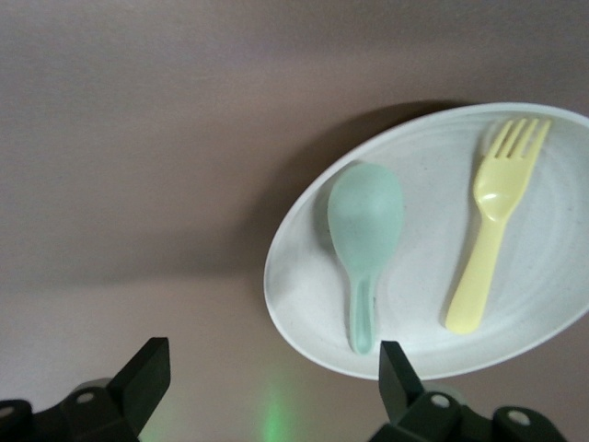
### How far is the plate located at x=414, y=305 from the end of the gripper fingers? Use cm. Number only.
11.5

